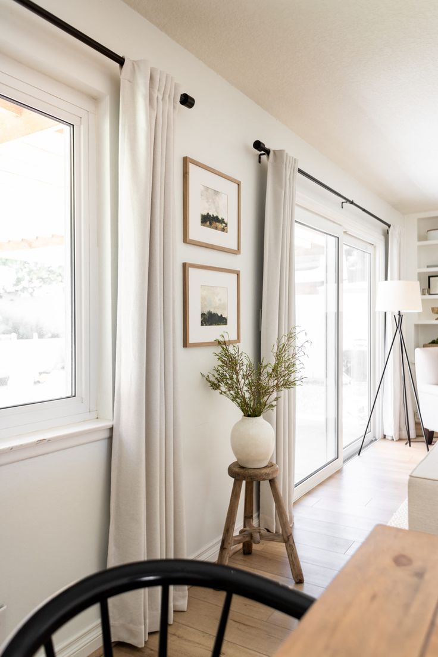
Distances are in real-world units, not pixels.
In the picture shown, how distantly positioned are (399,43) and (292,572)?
8.58 ft

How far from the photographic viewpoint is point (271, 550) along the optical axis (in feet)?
9.73

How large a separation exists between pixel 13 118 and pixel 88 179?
1.18ft

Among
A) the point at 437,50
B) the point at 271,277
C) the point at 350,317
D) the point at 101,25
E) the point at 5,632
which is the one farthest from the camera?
the point at 350,317

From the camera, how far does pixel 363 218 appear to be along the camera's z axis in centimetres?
515

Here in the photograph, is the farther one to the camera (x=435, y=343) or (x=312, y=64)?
(x=435, y=343)

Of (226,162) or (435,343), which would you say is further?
(435,343)

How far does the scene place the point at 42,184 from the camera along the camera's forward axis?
6.46 ft

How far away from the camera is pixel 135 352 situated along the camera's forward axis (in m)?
2.04

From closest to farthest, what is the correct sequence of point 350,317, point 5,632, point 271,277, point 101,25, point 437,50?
point 5,632
point 101,25
point 437,50
point 271,277
point 350,317

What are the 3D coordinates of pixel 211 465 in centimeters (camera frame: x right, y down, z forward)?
(-4, 73, 279)

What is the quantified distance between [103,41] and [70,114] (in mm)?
321

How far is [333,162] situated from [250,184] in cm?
144

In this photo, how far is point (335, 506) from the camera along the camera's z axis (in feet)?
12.0

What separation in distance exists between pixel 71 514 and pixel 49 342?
0.65 metres

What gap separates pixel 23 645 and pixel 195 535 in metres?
2.07

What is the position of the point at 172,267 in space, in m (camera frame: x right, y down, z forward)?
(-0.20, -0.26, 2.24)

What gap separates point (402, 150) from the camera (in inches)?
159

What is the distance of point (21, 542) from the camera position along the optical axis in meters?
1.76

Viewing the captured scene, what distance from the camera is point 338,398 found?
4.62 metres

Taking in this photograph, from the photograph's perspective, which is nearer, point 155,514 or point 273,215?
point 155,514

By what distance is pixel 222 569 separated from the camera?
0.88m

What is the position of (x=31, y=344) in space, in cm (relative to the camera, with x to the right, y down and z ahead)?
(-69, 6, 191)
